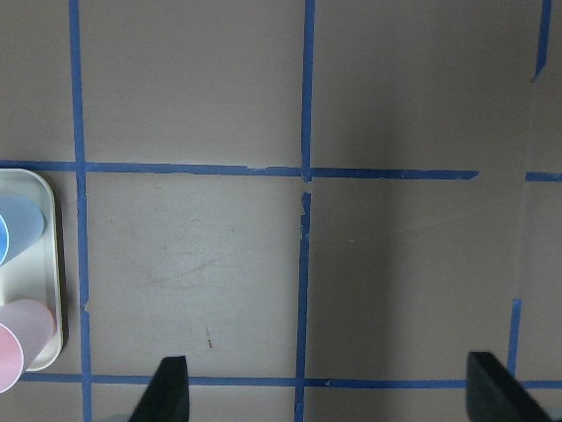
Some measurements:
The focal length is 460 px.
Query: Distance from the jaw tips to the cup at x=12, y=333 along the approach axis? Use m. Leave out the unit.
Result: 0.246
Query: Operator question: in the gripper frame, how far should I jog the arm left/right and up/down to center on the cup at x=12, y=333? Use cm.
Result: 26.8 to the left and 9.4 down
